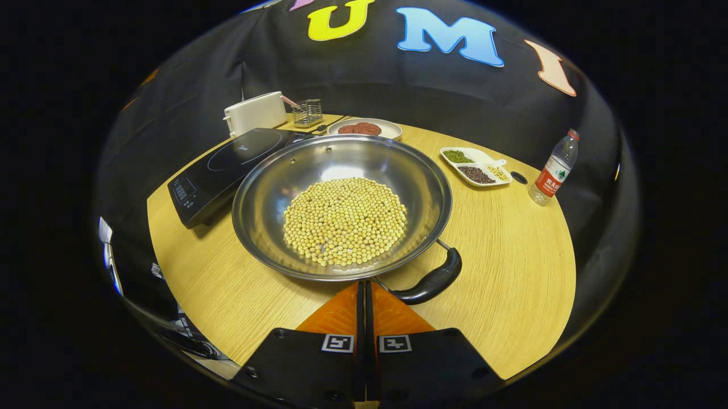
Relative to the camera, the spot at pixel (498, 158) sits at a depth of 0.43 m.
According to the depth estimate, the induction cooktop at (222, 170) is 0.27 m from the camera.
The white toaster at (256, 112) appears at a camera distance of 0.43 m.
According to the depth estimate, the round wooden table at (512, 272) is 0.18 m from the camera.
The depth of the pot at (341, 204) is 0.26 m.
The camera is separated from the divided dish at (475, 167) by 0.35 m.
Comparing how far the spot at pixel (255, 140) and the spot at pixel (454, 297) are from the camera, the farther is the spot at pixel (255, 140).
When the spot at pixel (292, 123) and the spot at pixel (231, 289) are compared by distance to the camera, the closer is the spot at pixel (231, 289).
